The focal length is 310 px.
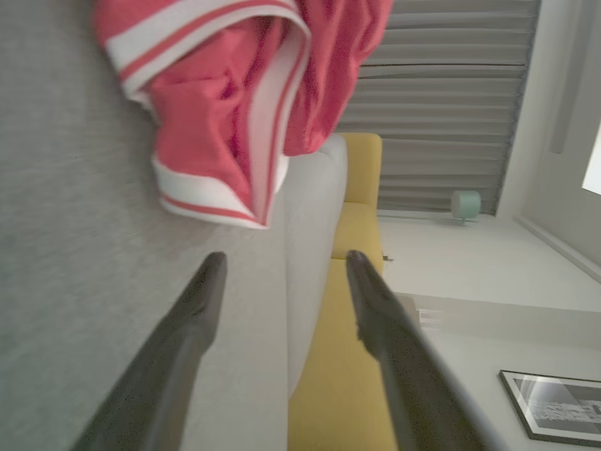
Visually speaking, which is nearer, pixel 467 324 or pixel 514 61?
pixel 467 324

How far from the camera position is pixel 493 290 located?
2081mm

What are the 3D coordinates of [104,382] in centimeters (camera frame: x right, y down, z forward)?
(-8.4, 6.7, 12.2)

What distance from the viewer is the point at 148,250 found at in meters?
0.143

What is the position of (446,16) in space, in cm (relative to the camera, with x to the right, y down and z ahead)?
(141.7, -203.7, 306.0)

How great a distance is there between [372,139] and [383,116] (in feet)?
2.725

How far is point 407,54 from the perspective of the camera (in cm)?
322.7

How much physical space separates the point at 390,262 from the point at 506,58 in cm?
242.6

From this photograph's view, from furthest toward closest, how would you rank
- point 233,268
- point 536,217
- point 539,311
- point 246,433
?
point 536,217 → point 539,311 → point 246,433 → point 233,268

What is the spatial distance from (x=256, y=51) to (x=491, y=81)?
3852 mm

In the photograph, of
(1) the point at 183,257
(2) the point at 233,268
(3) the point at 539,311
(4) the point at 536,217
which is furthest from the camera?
(4) the point at 536,217

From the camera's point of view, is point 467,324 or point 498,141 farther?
point 498,141

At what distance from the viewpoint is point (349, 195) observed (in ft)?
9.510

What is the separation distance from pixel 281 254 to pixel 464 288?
2.061 meters

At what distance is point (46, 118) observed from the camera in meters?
0.096

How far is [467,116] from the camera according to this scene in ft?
10.932

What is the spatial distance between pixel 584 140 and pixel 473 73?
1180mm

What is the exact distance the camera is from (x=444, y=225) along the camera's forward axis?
329.5cm

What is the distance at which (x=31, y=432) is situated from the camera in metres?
0.094

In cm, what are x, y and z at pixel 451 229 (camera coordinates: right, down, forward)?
(153.3, 4.5, 318.5)

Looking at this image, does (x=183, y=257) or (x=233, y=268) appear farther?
(x=233, y=268)

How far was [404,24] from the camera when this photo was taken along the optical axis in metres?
3.141

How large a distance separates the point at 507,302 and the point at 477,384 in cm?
58.7
